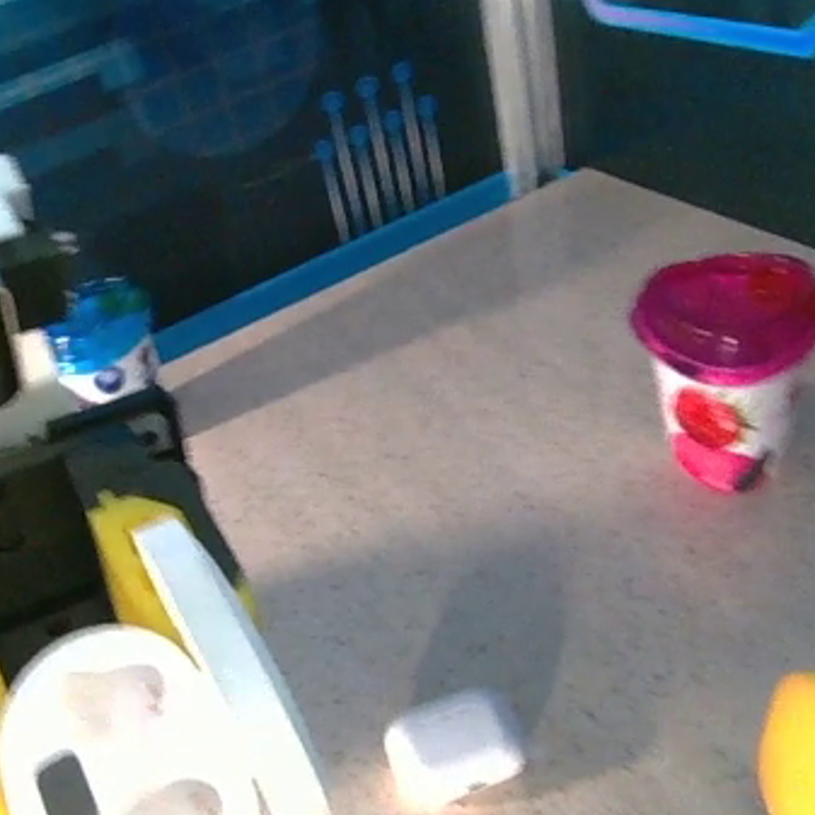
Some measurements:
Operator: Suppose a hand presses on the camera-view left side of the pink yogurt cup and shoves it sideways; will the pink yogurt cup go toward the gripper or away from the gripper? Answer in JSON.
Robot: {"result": "away from the gripper"}
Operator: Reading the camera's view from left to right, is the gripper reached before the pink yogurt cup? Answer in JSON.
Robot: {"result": "yes"}
